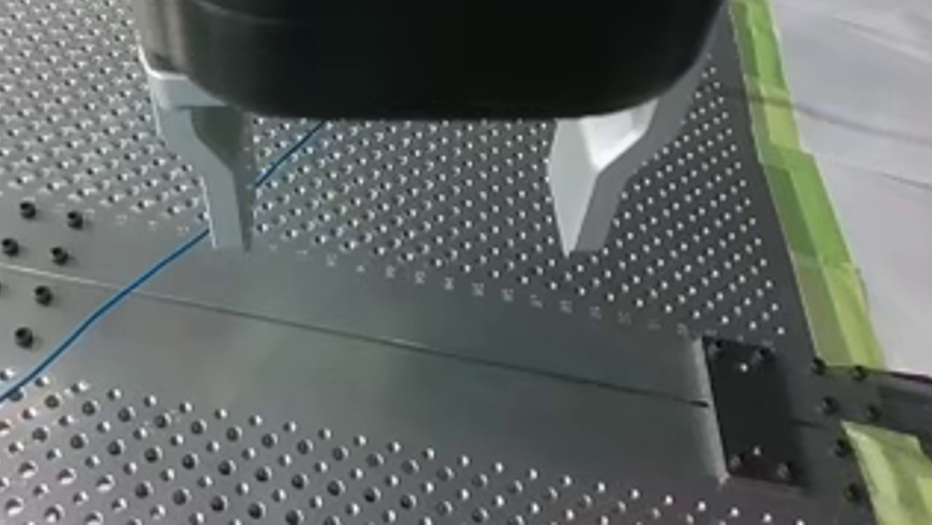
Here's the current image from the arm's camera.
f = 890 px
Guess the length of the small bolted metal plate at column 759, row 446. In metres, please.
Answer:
About 0.094 m
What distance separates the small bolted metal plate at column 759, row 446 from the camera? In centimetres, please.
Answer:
About 54.5 cm
